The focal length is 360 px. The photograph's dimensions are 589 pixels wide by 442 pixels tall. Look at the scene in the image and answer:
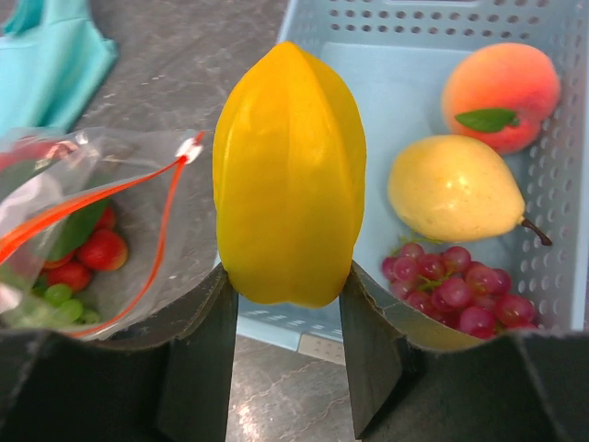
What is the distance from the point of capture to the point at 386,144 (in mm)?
319

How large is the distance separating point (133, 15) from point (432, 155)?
39.1 cm

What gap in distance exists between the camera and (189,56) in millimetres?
390

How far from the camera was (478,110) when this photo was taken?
25.6cm

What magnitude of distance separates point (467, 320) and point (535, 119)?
0.511 feet

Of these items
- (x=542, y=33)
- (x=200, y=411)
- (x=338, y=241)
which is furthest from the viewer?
(x=542, y=33)

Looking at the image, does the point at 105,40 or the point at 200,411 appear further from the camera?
the point at 105,40

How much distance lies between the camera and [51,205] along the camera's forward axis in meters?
0.243

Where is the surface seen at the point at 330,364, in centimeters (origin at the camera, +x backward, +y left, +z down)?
(-28.4, -2.9, 11.2)

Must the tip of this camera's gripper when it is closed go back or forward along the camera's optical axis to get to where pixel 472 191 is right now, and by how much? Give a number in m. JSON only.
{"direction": "forward", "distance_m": 0.078}

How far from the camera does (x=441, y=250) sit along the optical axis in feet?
0.910

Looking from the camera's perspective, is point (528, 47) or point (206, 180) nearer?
point (528, 47)

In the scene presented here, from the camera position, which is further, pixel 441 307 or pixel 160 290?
pixel 160 290

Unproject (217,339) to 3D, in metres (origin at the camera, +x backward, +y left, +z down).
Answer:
(-0.099, 0.021, 0.032)

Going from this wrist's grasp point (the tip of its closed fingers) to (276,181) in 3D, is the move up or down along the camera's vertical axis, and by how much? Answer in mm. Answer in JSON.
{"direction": "up", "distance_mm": 28}

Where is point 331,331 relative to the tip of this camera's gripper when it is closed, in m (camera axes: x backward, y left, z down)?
(-0.108, -0.029, 0.061)

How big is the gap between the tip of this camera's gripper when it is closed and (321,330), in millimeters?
117

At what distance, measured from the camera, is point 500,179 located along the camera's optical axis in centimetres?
23.0

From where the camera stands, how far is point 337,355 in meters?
0.206

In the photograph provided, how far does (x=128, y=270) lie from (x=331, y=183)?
294mm

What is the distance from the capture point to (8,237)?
21.6 centimetres

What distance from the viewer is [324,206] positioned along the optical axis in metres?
0.107

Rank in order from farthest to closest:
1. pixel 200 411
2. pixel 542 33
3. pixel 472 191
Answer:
pixel 542 33, pixel 472 191, pixel 200 411

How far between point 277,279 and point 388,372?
0.185ft

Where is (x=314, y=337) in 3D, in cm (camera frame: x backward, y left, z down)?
(-20.9, -1.2, 6.7)

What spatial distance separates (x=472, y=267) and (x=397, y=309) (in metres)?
0.178

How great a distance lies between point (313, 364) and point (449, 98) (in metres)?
0.232
